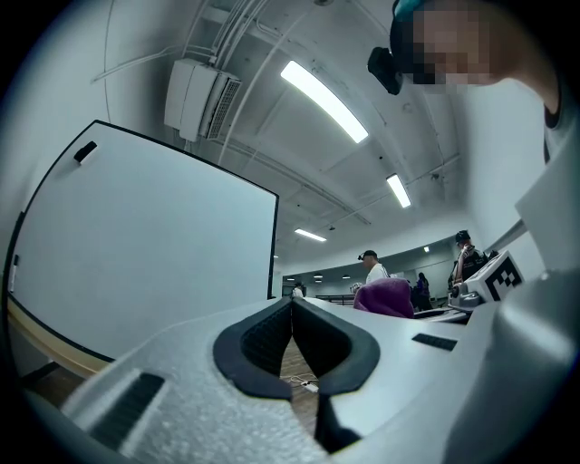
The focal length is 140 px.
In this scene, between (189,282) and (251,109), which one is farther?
(251,109)

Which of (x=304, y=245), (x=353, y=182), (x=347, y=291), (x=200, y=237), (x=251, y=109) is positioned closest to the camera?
(x=200, y=237)

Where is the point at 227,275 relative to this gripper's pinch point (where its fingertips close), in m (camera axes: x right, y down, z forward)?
(-0.252, 0.125, 0.384)

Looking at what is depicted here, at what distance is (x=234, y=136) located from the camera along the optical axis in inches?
78.17

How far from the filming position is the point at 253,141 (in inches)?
82.87

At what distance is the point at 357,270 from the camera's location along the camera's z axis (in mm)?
4816

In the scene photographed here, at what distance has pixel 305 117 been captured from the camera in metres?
1.715

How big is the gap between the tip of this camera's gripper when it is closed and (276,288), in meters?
6.381

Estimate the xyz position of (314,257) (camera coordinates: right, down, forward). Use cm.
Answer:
(102.5, 119.3, 563.3)

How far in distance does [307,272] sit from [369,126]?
5.338 meters

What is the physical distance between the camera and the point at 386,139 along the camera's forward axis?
1668 millimetres

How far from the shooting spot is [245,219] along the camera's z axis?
62.8 cm

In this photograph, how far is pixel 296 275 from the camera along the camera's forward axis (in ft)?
20.054

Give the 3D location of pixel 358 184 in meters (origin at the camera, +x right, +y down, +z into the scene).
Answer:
(1.581, -1.038, 2.877)

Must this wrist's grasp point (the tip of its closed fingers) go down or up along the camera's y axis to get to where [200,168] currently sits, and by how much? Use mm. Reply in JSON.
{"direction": "up", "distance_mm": 346}

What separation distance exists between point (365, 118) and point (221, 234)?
2.346 metres

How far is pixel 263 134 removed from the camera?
200.0 centimetres

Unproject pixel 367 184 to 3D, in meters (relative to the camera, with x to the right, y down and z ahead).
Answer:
(1.796, -1.042, 2.834)

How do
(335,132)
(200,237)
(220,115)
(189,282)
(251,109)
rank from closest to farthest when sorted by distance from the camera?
1. (189,282)
2. (200,237)
3. (220,115)
4. (251,109)
5. (335,132)

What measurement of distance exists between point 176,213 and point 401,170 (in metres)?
3.185

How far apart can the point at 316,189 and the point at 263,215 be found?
2578 millimetres

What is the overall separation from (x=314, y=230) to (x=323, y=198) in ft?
6.586

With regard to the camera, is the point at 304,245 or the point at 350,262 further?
the point at 304,245

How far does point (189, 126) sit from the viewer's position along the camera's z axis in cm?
125.2

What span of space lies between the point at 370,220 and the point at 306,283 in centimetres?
391.0

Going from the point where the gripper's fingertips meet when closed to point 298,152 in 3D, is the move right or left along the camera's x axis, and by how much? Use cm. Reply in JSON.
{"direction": "right", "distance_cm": 15.7}

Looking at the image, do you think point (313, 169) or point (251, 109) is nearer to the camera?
point (251, 109)
